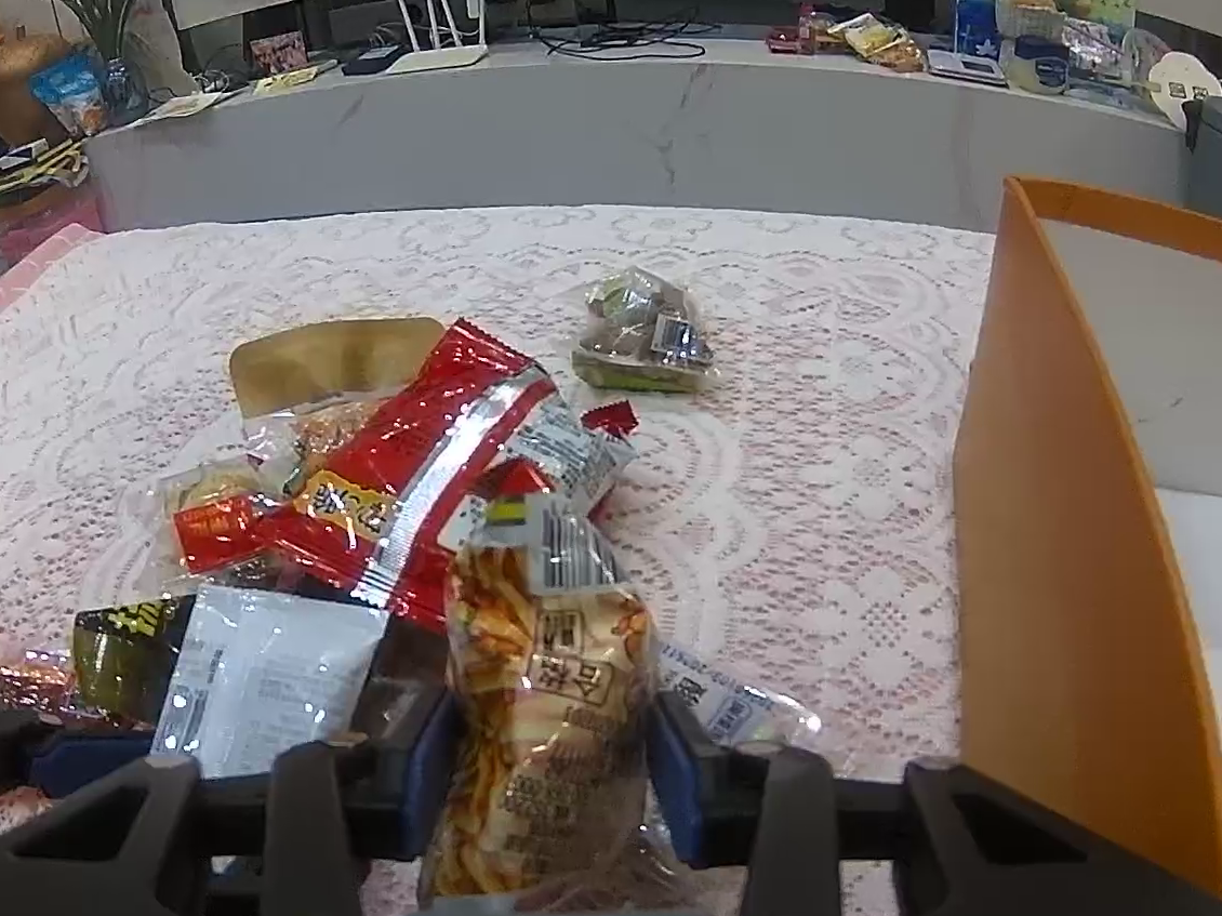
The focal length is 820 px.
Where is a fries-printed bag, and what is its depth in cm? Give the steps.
Position in the image: (552, 668)
Opposite edges: (529, 888), (562, 499)
Apparent size = √((562 - 529)² + (888 - 499)²) = 390 px
Real size ≈ 6.7 cm
Distance = focal length · real size / apparent size = 820 · 6.7 / 390 = 14.1 cm
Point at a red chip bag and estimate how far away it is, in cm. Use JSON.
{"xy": [377, 522], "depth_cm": 22.6}
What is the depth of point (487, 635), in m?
0.132
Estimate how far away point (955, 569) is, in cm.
24.4
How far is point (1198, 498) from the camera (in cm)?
25.3
